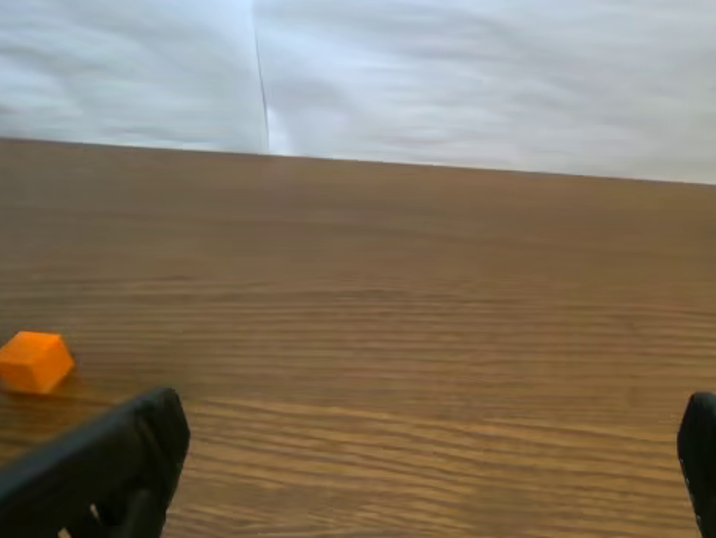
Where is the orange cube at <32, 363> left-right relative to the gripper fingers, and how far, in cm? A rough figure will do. 24 cm to the left
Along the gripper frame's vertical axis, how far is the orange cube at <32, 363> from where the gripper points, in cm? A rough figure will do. 12 cm down
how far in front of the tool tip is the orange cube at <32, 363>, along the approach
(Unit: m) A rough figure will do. About 0.16 m
